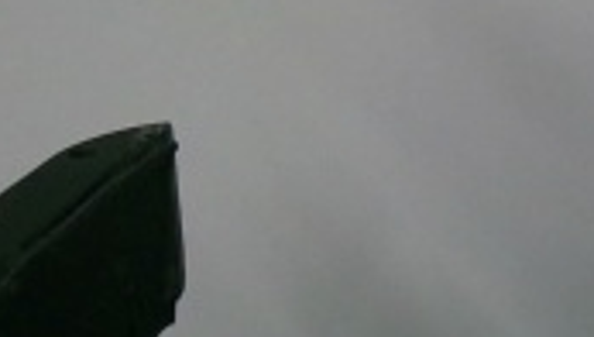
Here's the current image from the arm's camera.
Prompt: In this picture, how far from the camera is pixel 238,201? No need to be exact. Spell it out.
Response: Sixteen centimetres.

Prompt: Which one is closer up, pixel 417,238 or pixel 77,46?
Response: Pixel 417,238.

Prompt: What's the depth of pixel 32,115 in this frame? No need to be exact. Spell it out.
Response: Nineteen centimetres.

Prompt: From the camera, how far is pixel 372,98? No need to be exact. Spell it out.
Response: Sixteen centimetres.

